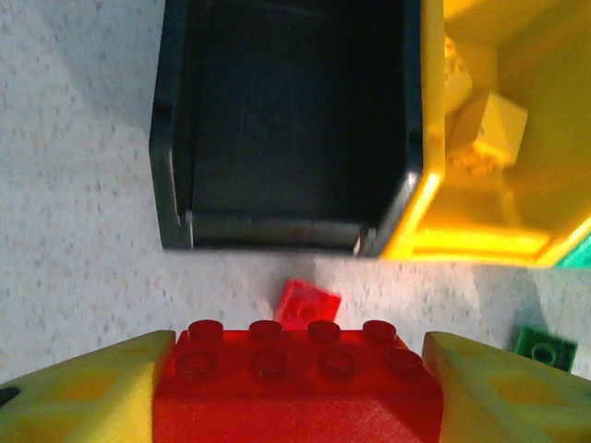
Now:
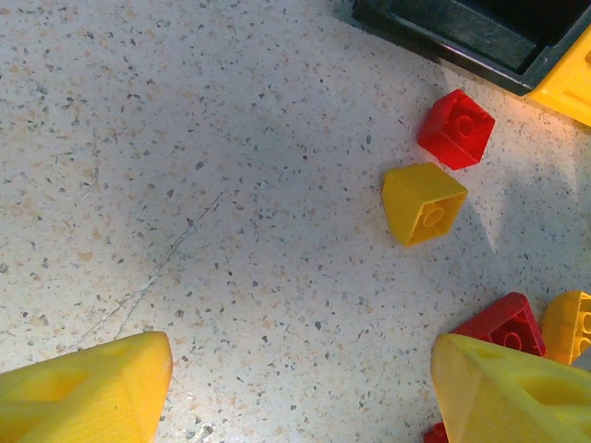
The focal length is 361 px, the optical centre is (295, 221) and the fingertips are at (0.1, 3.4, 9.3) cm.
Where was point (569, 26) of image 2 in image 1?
[384, 214]
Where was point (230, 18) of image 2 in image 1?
[65, 265]
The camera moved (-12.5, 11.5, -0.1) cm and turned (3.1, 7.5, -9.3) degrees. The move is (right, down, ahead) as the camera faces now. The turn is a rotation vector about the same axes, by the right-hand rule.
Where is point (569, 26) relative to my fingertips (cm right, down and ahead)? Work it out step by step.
Same point in image 1: (384, 214)
Lens distortion: small
Corrected for the turn = (384, 214) rotated by (-3.1, -7.5, 9.3) degrees = (334, 244)
Parallax in x = 334 - 569 = -235 px
Pixels from centre = 334 - 295 = 39 px
Depth = (focal length * move right - pixels from centre * move ahead) / parallax = (361 * (-12.5) - 39 * (-0.1)) / (-235) = (-4512.5 - (-3.9)) / (-235) = -4508.6 / (-235) = 19.2 cm
Right of the camera ≈ 14.7 cm
Down from the camera ≈ -10.5 cm
Offset = (right, down, depth) - fingertips = (14.7, -10.5, 19.2) - (0.1, 3.4, 9.3) = (14.6, -13.9, 9.9) cm
Between the fingers? no
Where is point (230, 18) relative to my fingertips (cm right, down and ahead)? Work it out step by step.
Same point in image 1: (65, 265)
Lens distortion: small
Corrected for the turn = (65, 265) rotated by (-3.1, -7.5, 9.3) degrees = (-16, 244)
Parallax in x = -16 - 230 = -246 px
Pixels from centre = -16 - 295 = -311 px
Depth = (focal length * move right - pixels from centre * move ahead) / parallax = (361 * (-12.5) - (-311) * (-0.1)) / (-246) = (-4512.5 - 31.1) / (-246) = -4543.6 / (-246) = 18.5 cm
Right of the camera = (x - centre x) * depth / focal length = (230 - 295) * 18.5 / 361 = -3.3 cm
Down from the camera = (y - centre y) * depth / focal length = (18 - 221) * 18.5 / 361 = -10.4 cm
Offset = (right, down, depth) - fingertips = (-3.3, -10.4, 18.5) - (0.1, 3.4, 9.3) = (-3.4, -13.8, 9.2) cm
Between the fingers? no
